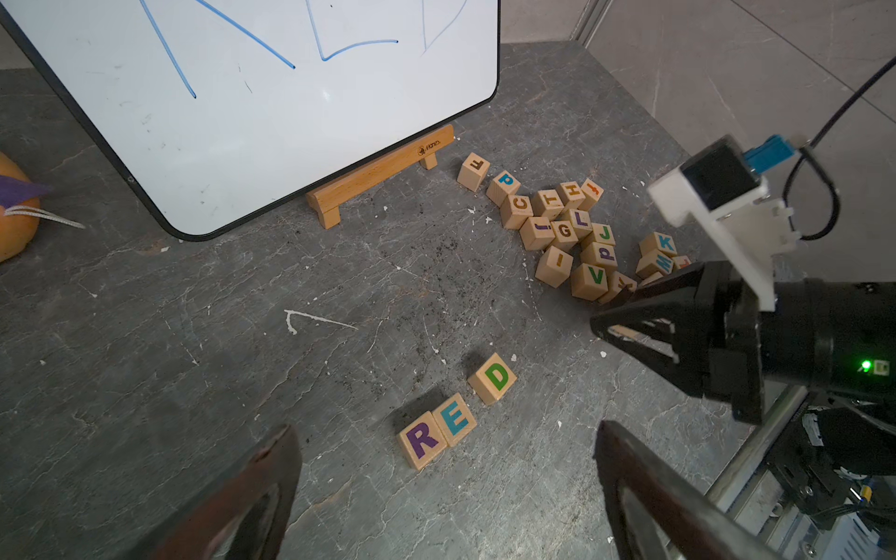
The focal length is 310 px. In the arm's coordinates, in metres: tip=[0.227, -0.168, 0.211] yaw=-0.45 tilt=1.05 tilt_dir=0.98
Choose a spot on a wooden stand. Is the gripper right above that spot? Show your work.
Wooden stand: at (325, 199)
Where the gripper would land: (391, 467)
Gap right in the picture ≈ -0.087 m
Gap up in the picture ≈ 0.205 m
Picture right, in the arm's axes = (cos(yaw), sin(yaw)) = (cos(-0.45), sin(-0.45)) = (0.900, -0.435)
Picture up, in the arm's axes = (-sin(yaw), cos(yaw)) = (0.435, 0.900)
Move = gap right × picture right + gap up × picture up = -0.087 × (0.900, -0.435) + 0.205 × (0.435, 0.900) = (0.011, 0.222) m
Target = tip + move = (0.227, -0.168) + (0.011, 0.222) = (0.238, 0.054) m
Distance to move = √(0.011² + 0.222²) = 0.222 m
Lined up (within 0.02 m)? 0.222 ≥ 0.02, so no
